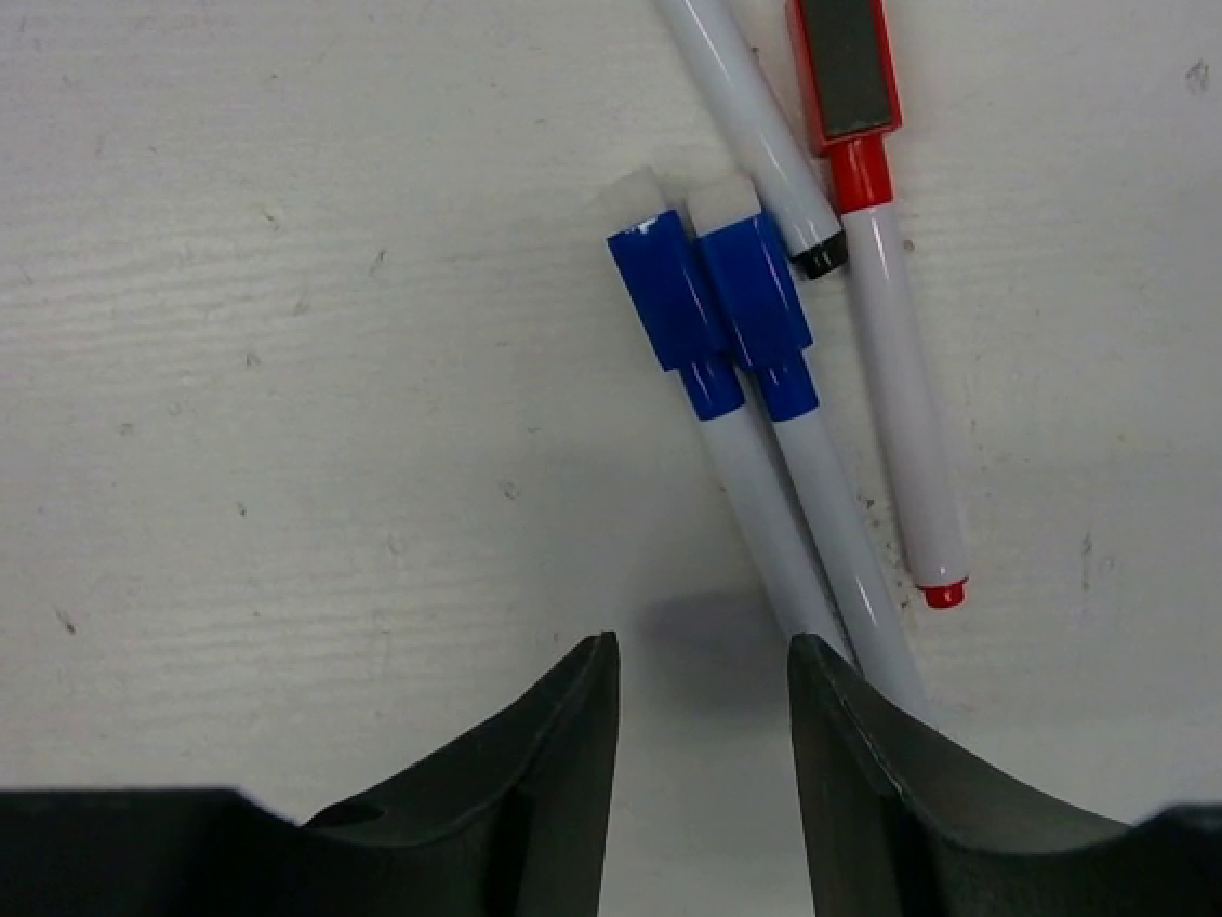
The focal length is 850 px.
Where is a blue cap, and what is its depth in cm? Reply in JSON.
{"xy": [656, 260], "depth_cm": 13.5}
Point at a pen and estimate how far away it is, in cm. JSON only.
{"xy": [833, 14], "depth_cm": 12.7}
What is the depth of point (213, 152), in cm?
14.1
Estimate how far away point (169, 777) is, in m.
0.168
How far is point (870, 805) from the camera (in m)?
0.078
